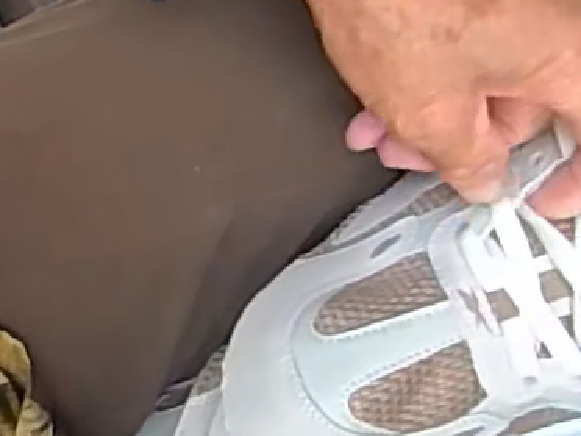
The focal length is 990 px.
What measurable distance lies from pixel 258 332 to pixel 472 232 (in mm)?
79

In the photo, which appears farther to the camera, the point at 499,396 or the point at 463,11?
the point at 499,396

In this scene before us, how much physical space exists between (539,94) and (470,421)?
0.370 ft

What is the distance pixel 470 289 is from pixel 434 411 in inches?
1.64

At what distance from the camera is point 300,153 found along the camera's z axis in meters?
0.347

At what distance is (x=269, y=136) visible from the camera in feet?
1.141

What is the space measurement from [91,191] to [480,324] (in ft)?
0.463

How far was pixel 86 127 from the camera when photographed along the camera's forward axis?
351mm

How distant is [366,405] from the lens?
0.318 m

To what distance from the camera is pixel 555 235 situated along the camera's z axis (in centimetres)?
32.8

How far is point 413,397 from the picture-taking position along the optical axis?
32.4 cm

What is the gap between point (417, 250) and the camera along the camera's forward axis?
13.61 inches

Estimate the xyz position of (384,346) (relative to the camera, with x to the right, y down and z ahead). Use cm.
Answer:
(3.0, 4.1, 31.9)

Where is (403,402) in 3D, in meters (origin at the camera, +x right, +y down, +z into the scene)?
(0.036, 0.060, 0.324)

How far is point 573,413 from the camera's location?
346 millimetres

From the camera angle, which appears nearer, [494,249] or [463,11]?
[463,11]

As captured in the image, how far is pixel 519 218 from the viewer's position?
33.1cm

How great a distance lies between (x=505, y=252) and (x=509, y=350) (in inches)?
1.26

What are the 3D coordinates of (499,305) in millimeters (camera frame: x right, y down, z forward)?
(67, 29, 330)

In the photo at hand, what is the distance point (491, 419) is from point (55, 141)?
7.06 inches
